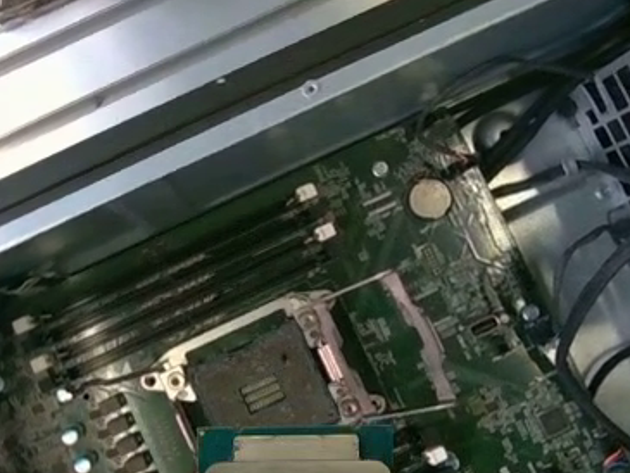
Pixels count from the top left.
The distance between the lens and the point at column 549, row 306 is 0.356m.
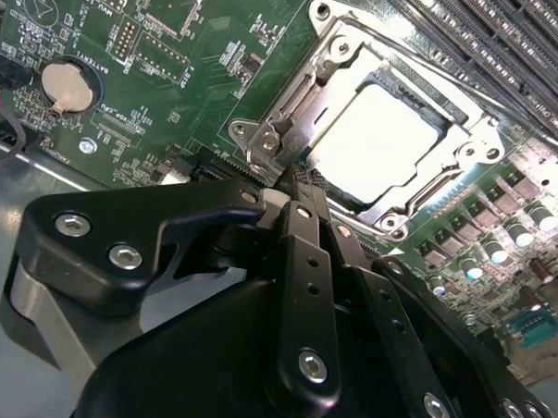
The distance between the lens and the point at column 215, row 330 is 0.069m.
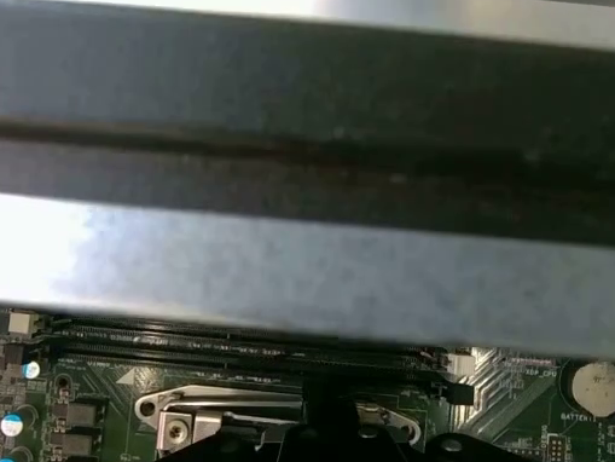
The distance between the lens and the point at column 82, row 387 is 0.172m.
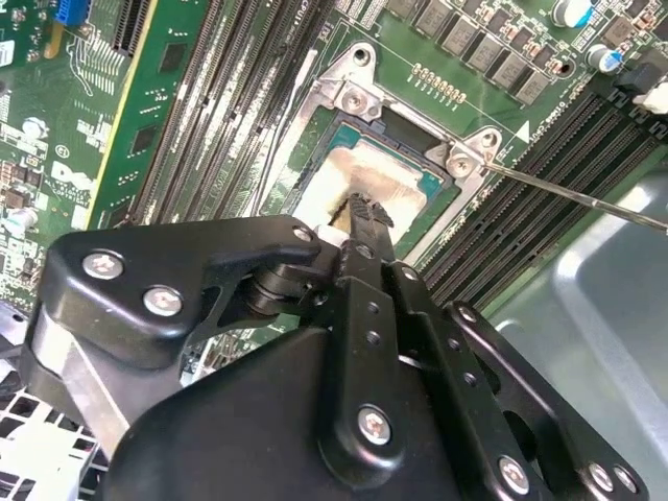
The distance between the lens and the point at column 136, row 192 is 0.158m.
